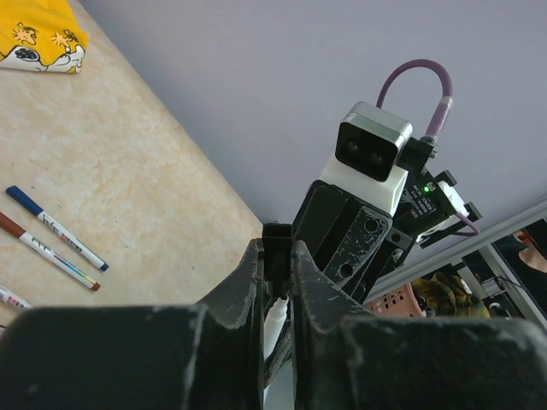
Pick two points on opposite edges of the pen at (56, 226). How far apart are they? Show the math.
Real size ≈ 14.1 cm
Edges: (8, 187), (106, 268)
Apparent size = √((106 - 8)² + (268 - 187)²) = 127 px
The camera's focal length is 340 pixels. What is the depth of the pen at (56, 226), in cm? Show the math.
Distance from the camera = focal length · real size / apparent size = 340 · 14.1 / 127 = 37.7 cm
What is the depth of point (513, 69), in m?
0.626
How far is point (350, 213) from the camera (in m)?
0.222
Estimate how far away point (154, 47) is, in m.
0.759
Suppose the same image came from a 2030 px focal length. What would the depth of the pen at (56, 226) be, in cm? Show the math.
Distance from the camera = focal length · real size / apparent size = 2030 · 14.1 / 127 = 225.4 cm
